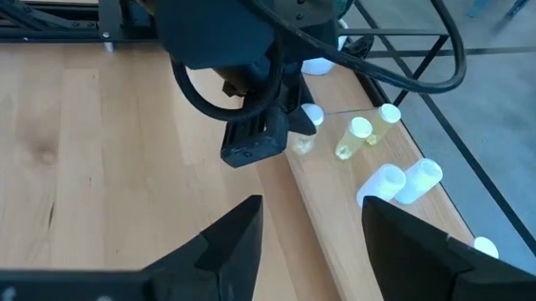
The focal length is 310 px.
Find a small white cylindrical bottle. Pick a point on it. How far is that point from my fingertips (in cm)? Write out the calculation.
Where the fingertips would meet: at (312, 212), depth ≈ 10.9 cm
Small white cylindrical bottle: at (423, 175), depth ≈ 35.0 cm
Ahead = object depth - fingertip depth = 35.0 - 10.9 = 24.1 cm
Right of the fingertips ≈ 15.0 cm
Down from the fingertips ≈ -0.1 cm
Distance = √(ahead² + right² + down²) = √(24.1² + 15.0² + (-0.1)²) = 28.4 cm
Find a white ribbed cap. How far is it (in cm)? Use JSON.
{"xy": [314, 110], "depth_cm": 33.8}
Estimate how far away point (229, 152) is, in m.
0.241
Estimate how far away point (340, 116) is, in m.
0.454
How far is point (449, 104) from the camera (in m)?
2.019
